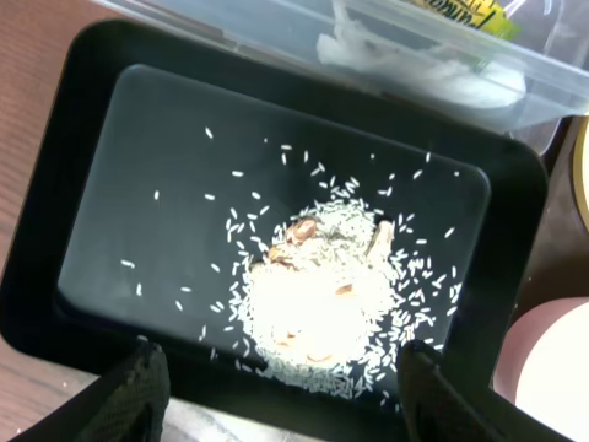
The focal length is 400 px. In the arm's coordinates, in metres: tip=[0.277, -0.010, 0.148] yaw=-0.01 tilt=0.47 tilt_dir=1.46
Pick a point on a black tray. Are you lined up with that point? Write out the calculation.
Black tray: at (151, 86)
Where the gripper would land: (265, 278)
Error right in the picture ≈ -0.072 m
Error up in the picture ≈ 0.118 m
Picture right, in the arm's axes = (cos(yaw), sin(yaw)) = (cos(-0.01), sin(-0.01)) = (1.000, -0.010)
Picture up, in the arm's axes = (-sin(yaw), cos(yaw)) = (0.010, 1.000)
Move = error right · picture right + error up · picture up = -0.072 · (1.000, -0.010) + 0.118 · (0.010, 1.000) = (-0.071, 0.119) m
Goal = tip + move = (0.277, -0.010) + (-0.071, 0.119) = (0.206, 0.109) m
Length of the move = √((-0.071)² + 0.119²) = 0.139 m
Lined up (within 0.02 m)? 0.139 ≥ 0.02, so no
